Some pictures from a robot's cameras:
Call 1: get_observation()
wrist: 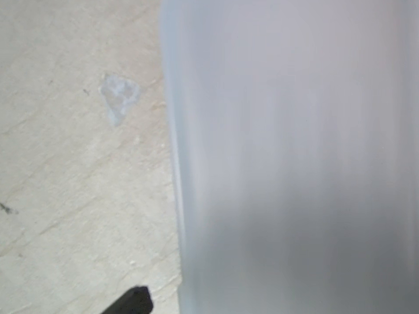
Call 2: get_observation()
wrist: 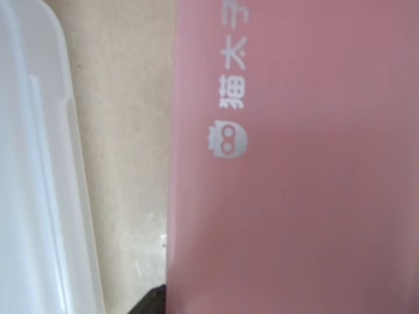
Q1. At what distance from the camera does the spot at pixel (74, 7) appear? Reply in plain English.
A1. Maybe 4.4 inches.

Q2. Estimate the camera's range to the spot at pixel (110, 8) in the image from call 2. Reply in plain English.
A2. Somewhere near 4.2 inches.

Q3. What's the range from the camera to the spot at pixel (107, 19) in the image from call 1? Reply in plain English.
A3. That's 4.7 inches.

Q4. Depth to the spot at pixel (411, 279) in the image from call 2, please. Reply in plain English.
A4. About 3.1 inches.

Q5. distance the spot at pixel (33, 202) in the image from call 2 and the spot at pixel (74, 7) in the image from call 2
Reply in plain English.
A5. Best guess: 2.7 inches.

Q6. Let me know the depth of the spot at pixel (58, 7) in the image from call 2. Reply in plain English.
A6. Roughly 4.5 inches.

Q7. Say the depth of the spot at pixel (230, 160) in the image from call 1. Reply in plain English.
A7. The spot at pixel (230, 160) in the image from call 1 sits about 4.2 inches away.

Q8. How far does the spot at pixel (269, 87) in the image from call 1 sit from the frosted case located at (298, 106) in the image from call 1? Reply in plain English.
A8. About 0.4 inches.

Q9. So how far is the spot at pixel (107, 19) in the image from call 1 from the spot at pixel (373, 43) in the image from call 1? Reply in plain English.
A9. Somewhere around 3.7 inches.

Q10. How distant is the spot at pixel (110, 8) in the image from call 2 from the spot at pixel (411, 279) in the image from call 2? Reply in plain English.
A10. roughly 4.9 inches

